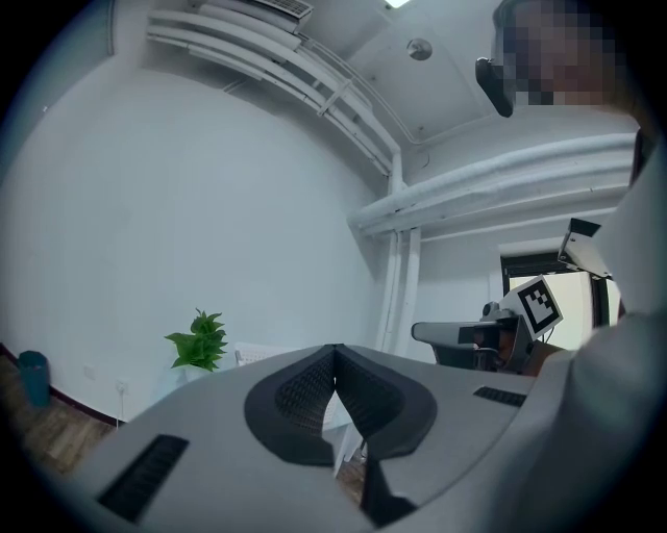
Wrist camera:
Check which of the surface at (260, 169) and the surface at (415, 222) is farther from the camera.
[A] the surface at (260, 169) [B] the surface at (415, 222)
B

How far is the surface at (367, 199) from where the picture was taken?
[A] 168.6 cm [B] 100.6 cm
A

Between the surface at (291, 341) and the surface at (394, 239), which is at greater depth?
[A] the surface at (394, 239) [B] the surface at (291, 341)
A

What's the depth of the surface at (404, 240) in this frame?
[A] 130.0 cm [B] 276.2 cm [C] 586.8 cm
A

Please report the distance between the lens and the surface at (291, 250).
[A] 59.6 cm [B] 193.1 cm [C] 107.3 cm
C

